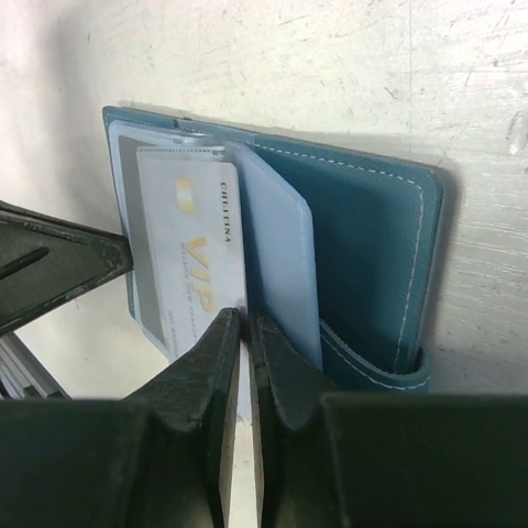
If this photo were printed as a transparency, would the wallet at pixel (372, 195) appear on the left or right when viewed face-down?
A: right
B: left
B
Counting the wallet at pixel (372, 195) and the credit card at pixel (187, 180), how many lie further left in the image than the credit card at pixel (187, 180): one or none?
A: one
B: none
B
